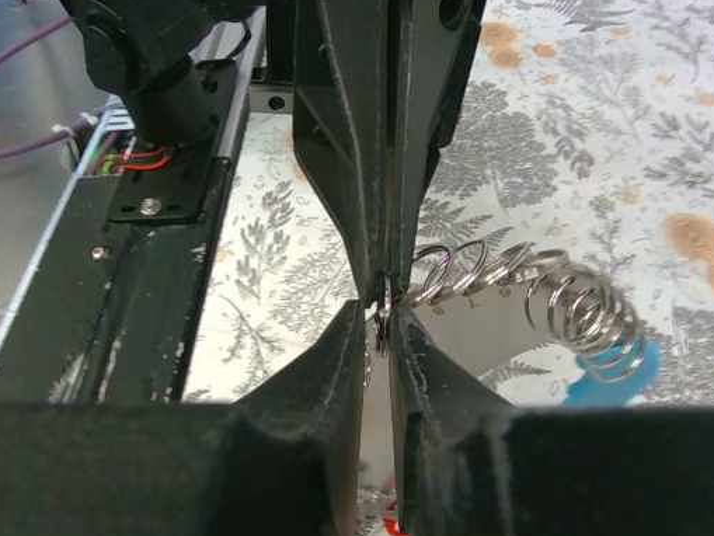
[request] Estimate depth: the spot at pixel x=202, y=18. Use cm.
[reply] 37.9 centimeters
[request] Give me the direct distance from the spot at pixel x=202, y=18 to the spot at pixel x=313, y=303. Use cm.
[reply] 21.3 centimeters
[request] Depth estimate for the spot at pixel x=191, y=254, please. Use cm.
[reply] 39.4 centimeters
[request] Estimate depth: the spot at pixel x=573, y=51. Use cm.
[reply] 49.6 centimeters
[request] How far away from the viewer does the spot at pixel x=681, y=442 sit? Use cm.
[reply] 3.2 centimeters
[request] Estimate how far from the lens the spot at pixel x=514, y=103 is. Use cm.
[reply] 46.0 centimeters
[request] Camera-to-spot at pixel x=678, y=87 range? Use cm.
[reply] 45.4 centimeters
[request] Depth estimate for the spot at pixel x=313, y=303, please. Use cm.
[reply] 36.2 centimeters
